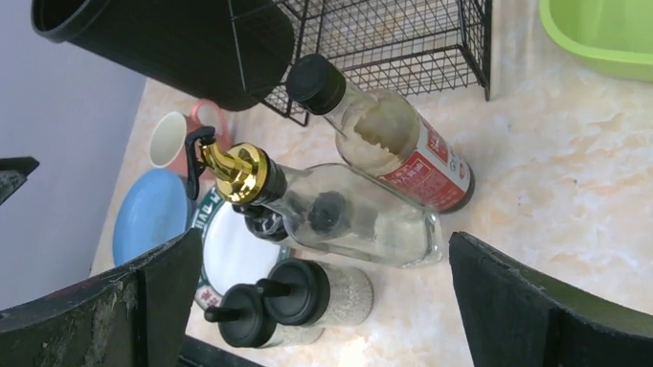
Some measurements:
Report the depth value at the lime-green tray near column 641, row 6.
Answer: The lime-green tray near column 641, row 6 sits 0.381 m from the camera.
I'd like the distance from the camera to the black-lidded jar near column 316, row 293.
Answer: From the lens, the black-lidded jar near column 316, row 293 is about 0.369 m away.
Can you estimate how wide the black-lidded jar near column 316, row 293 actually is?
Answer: The black-lidded jar near column 316, row 293 has a width of 0.058 m.
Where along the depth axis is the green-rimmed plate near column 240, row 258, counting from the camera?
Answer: The green-rimmed plate near column 240, row 258 sits 0.569 m from the camera.
